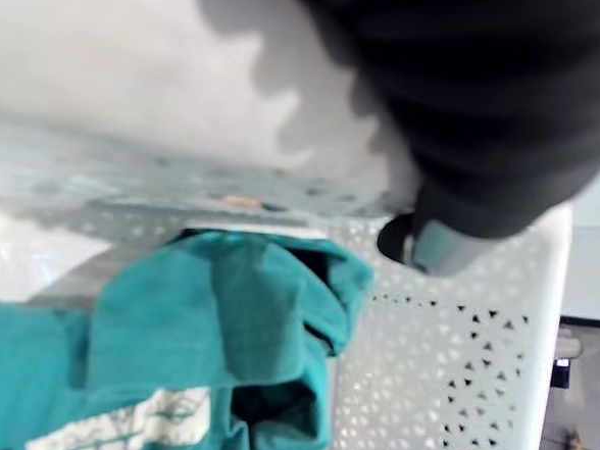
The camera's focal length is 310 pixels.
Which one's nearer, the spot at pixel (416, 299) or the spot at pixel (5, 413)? The spot at pixel (5, 413) is closest.
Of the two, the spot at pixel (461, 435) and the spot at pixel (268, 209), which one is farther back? The spot at pixel (461, 435) sits farther back.
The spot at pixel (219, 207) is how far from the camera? 4.7 inches, roughly.
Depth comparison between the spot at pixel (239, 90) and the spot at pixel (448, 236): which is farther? the spot at pixel (448, 236)
